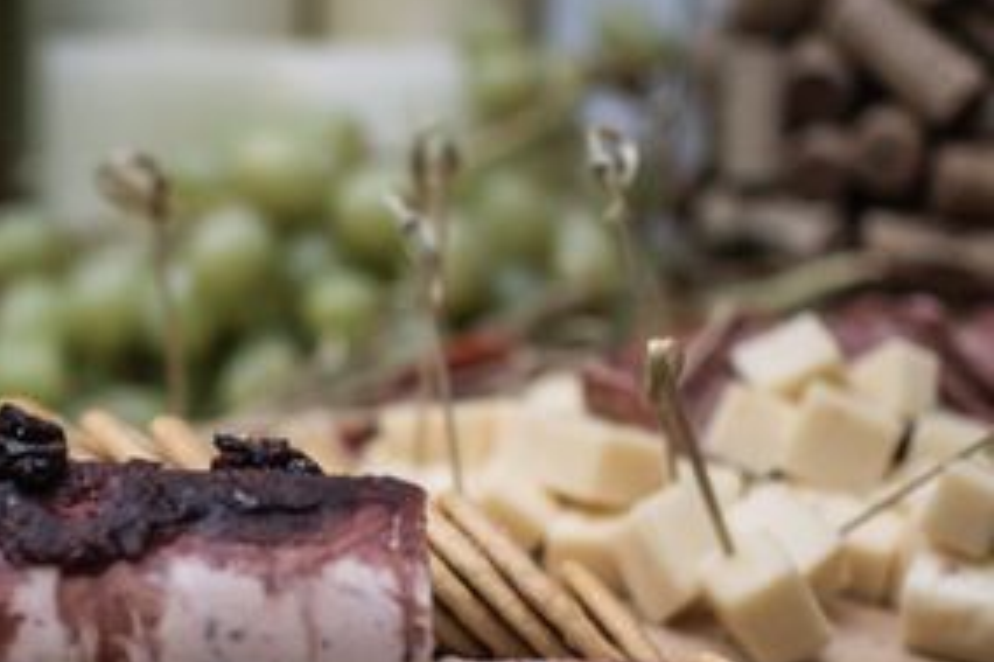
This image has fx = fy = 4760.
Input: Could you tell me how long the white pillar candle at column 222, row 96 is in the real world? In inches, please. Number only.
Output: 5.0
Input: Work out how long the cheese cube at column 586, row 457 is. In inches, please. Number only.
Output: 1.3
Input: Find the real distance, not the image one, between the white pillar candle at column 222, row 96 and the cheese cube at column 586, row 457. In inches, please. Number only.
Output: 19.4
Input: Could you figure out which of the white pillar candle at column 222, row 96 and the cheese cube at column 586, row 457 is farther away?
Output: white pillar candle
